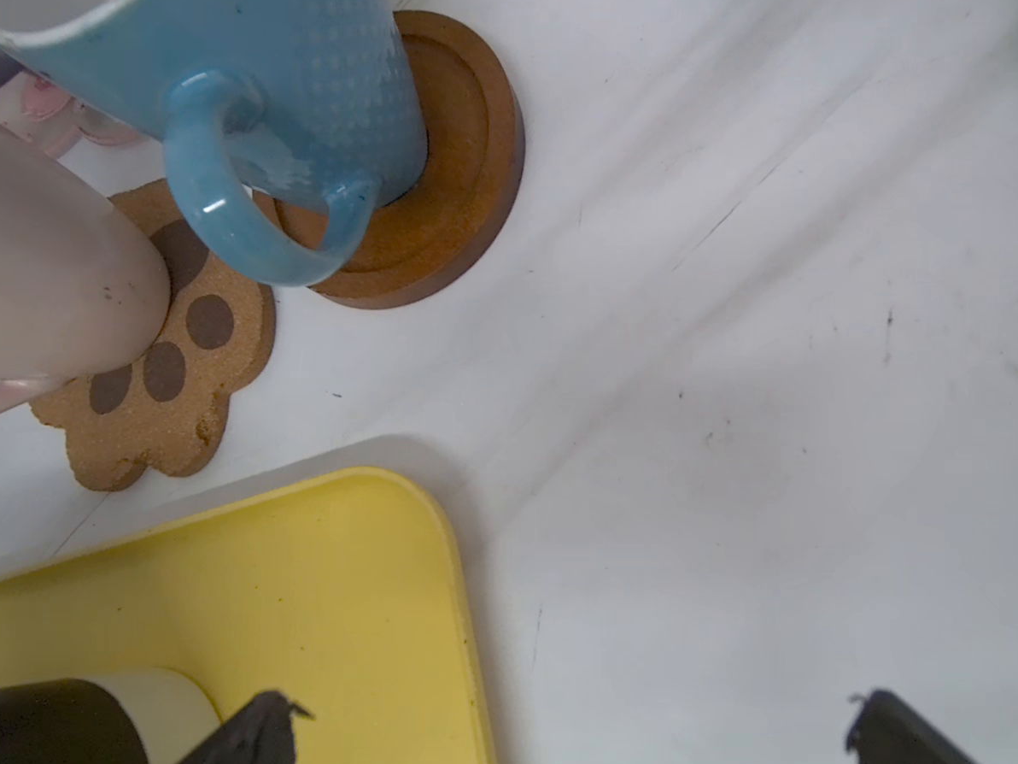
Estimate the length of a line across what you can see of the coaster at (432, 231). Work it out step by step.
Physical size ≈ 9.8 cm
Edges: (393, 307), (477, 35)
Apparent size = sqrt((477 - 393)^2 + (307 - 35)^2) = 285 px
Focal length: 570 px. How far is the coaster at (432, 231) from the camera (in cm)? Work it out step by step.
Depth = focal length * physical size / apparent size = 570 * 9.8 / 285 = 19.6 cm
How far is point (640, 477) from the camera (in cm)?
18.2
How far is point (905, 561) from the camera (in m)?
0.160
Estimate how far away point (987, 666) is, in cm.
15.2
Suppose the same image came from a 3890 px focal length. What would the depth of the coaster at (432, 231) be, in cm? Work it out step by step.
Depth = focal length * physical size / apparent size = 3890 * 9.8 / 285 = 133.8 cm
